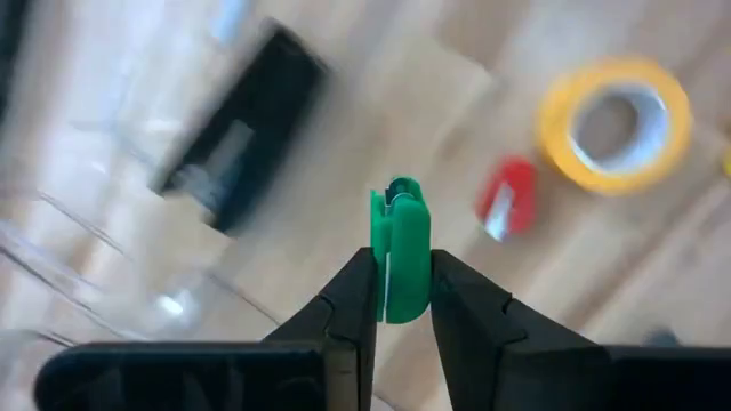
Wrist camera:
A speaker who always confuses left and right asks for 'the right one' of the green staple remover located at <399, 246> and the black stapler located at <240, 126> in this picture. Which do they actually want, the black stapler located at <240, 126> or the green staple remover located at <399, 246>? the black stapler
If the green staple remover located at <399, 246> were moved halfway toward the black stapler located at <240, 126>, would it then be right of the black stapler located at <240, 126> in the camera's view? yes
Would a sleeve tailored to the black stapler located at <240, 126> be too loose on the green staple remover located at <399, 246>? yes
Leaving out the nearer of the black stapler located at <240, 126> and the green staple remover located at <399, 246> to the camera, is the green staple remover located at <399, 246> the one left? no
